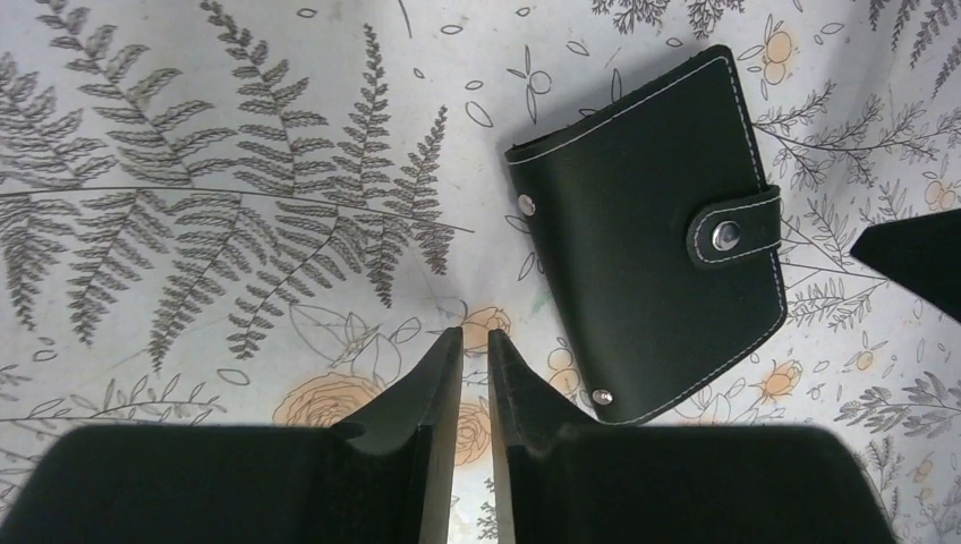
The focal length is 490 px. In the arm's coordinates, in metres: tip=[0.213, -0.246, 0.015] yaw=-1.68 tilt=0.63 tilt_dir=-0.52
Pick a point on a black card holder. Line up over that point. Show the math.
Black card holder: at (652, 209)
Where the gripper would land: (466, 324)
Gap right in the image ≈ 0.053 m
Gap up in the image ≈ 0.038 m
Image right, in the arm's axes = (cos(yaw), sin(yaw)) = (cos(-1.68), sin(-1.68)) = (-0.109, -0.994)
Image up, in the arm's axes = (-sin(yaw), cos(yaw)) = (0.994, -0.109)
Move = gap right × image right + gap up × image up = 0.053 × (-0.109, -0.994) + 0.038 × (0.994, -0.109) = (0.032, -0.057) m
New position = tip + move = (0.213, -0.246) + (0.032, -0.057) = (0.245, -0.303) m
Length of the move = √(0.032² + (-0.057)²) = 0.065 m
Lined up to begin with (within 0.02 m)? 0.065 ≥ 0.02, so no
